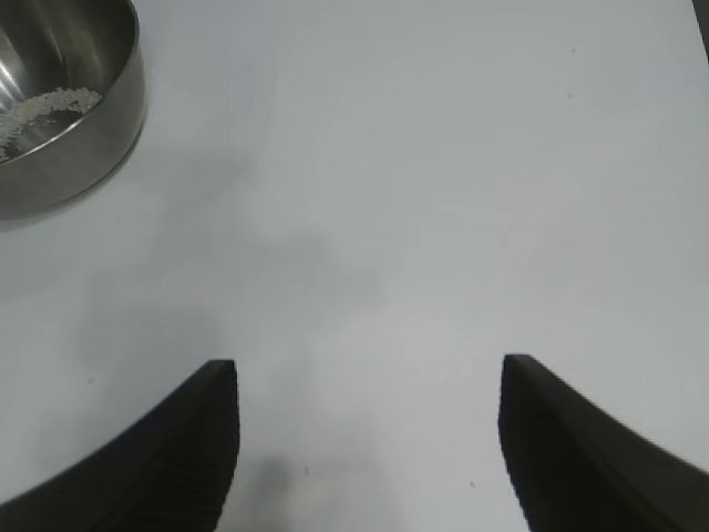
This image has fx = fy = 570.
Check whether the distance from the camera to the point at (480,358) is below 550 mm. Yep
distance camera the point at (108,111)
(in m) The point at (108,111) sits about 0.307 m away.
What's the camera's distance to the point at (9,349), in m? Somewhere near 0.299 m.
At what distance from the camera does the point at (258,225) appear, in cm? The depth is 34.4 cm.
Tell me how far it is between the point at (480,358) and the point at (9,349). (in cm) Approximately 24.7 cm.
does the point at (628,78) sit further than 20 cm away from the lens Yep
